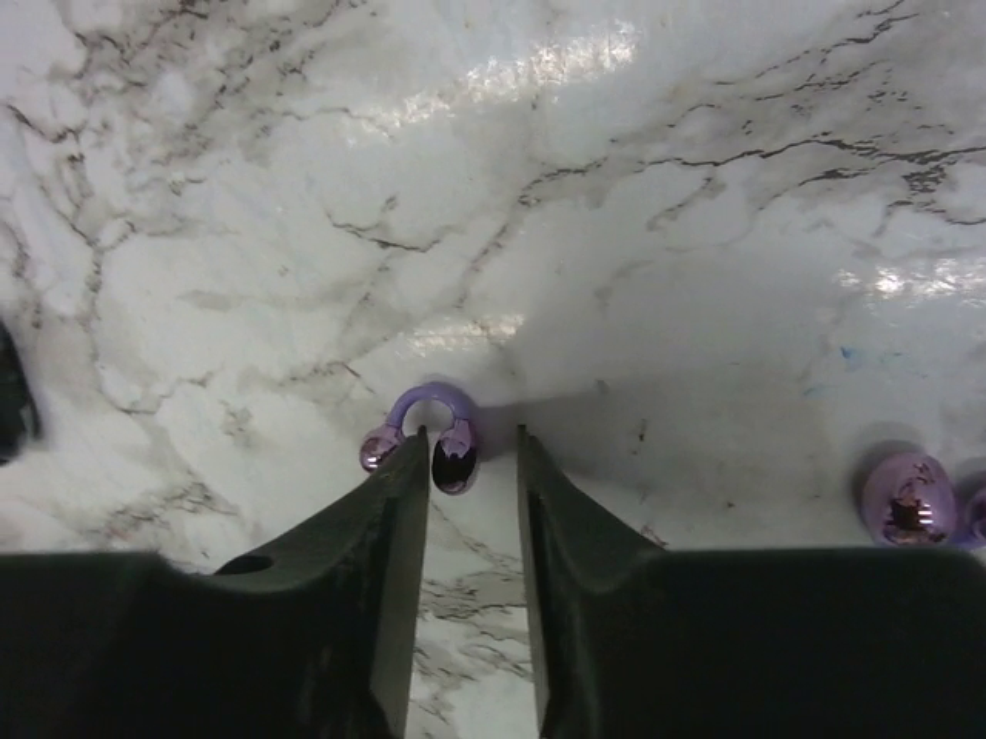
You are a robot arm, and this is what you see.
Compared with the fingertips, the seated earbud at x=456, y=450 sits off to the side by 0.004m to the left.
